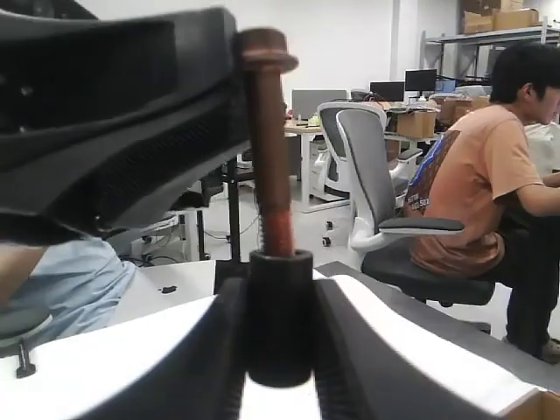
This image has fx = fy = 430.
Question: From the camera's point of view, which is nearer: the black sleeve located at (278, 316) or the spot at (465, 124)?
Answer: black sleeve located at (278, 316)

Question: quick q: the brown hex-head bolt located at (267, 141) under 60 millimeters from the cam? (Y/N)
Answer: N

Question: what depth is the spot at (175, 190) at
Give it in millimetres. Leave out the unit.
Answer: 131

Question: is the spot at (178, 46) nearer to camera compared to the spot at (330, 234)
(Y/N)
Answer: Y

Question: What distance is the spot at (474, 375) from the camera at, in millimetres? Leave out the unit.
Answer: 521

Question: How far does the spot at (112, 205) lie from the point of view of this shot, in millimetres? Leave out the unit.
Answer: 128

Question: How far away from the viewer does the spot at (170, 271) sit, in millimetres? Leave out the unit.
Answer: 1155

